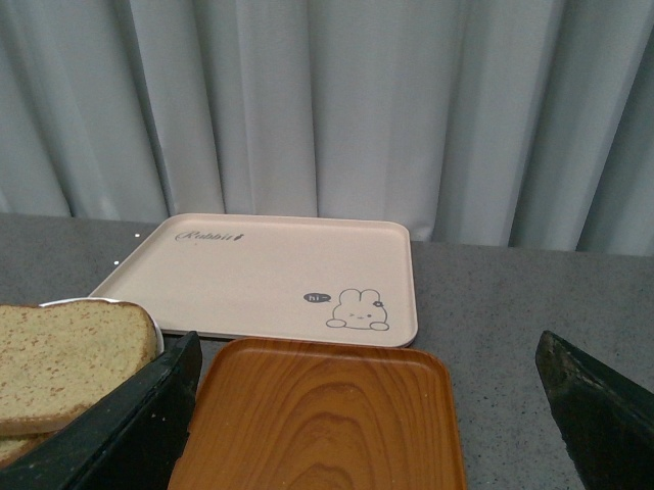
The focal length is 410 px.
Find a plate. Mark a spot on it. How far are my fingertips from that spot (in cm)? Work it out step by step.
Where the fingertips would meet: pixel (359, 341), depth ≈ 10.0 cm
Plate: pixel (223, 276), depth ≈ 53.2 cm
Ahead = object depth − fingertip depth = 53.2 − 10.0 = 43.2 cm
Right of the fingertips ≈ -14.4 cm
Down from the fingertips ≈ 1.2 cm
Total distance = √(ahead² + right² + down²) = √(43.2² + (-14.4)² + 1.2²) = 45.6 cm
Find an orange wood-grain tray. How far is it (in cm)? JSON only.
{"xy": [293, 413], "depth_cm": 35.1}
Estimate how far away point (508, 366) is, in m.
0.396
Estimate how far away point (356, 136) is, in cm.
55.6
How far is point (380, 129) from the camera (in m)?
0.543
